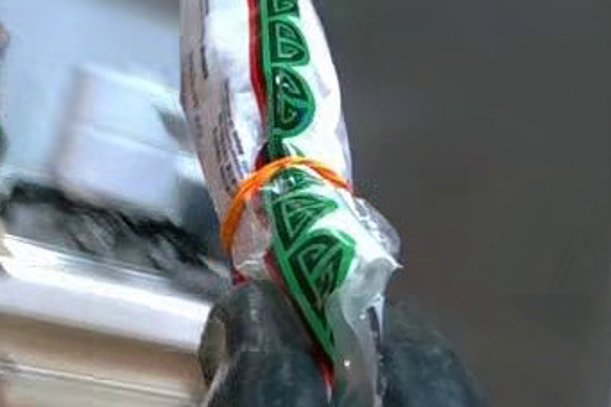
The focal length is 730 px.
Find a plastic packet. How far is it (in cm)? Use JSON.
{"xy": [258, 76], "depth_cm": 12.3}
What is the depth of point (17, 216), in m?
0.892
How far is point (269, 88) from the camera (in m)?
0.122
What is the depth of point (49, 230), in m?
0.847
